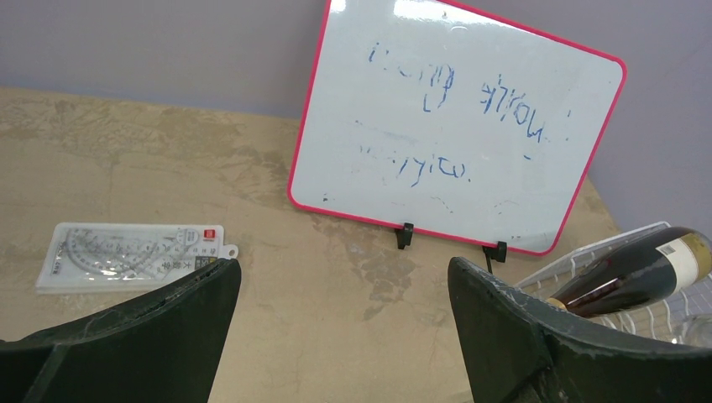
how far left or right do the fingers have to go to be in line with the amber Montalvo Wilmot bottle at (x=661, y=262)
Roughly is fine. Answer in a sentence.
My estimate is 36 centimetres right.
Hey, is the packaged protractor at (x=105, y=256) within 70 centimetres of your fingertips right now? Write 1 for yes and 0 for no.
1
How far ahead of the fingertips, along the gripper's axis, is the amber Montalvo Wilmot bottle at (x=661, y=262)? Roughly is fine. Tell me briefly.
The amber Montalvo Wilmot bottle at (x=661, y=262): 15 centimetres.
